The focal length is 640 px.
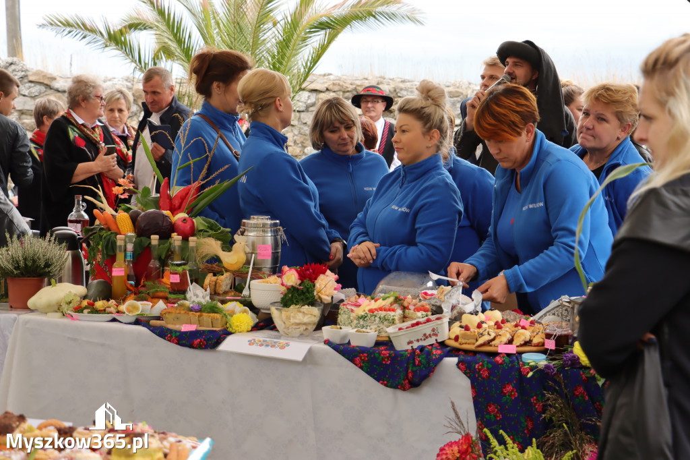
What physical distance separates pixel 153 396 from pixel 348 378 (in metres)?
0.86

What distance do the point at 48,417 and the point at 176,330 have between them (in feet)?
2.32

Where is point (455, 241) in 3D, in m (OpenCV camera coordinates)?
(0.59, 0.06, 3.42)

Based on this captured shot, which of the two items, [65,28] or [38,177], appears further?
[65,28]

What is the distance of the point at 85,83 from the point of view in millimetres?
4867

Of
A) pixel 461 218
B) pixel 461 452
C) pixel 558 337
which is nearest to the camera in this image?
pixel 461 452

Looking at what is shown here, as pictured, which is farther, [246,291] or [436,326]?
[246,291]

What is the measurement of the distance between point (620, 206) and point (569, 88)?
245 cm

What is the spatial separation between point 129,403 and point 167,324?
13.9 inches

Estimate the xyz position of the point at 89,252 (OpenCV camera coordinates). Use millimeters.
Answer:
(-1237, 109, 3104)

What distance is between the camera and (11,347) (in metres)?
2.83

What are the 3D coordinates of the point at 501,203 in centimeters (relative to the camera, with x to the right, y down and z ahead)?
(72, -12, 295)

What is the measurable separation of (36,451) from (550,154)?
2.15m

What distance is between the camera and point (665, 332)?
1188 millimetres

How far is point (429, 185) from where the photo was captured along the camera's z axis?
3.02 m

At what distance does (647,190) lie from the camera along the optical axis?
1188mm

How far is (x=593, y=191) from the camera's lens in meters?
2.69

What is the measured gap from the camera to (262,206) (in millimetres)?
3240

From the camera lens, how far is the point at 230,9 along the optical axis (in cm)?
868

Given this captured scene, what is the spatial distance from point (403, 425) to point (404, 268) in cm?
90

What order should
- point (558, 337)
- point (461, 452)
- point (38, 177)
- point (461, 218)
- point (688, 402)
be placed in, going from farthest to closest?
point (38, 177) → point (461, 218) → point (558, 337) → point (461, 452) → point (688, 402)

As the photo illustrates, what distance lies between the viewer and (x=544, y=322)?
7.90 ft

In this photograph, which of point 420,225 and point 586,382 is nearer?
point 586,382
